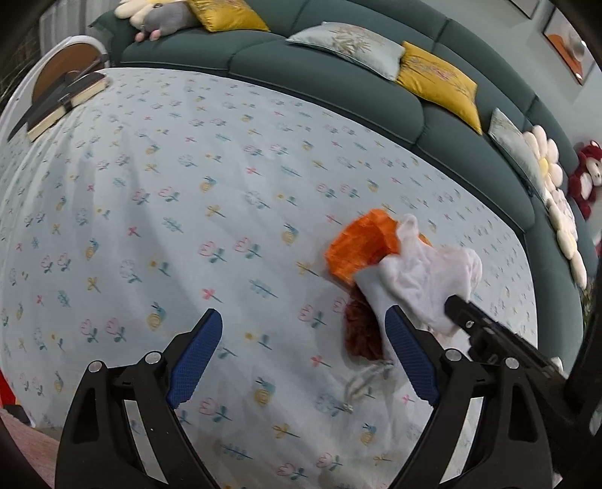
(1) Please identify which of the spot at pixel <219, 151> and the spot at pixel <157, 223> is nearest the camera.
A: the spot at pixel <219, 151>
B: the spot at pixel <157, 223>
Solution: B: the spot at pixel <157, 223>
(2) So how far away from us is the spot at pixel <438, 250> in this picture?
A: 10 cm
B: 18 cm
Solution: B: 18 cm
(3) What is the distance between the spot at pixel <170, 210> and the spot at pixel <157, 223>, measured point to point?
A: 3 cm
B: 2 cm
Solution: B: 2 cm
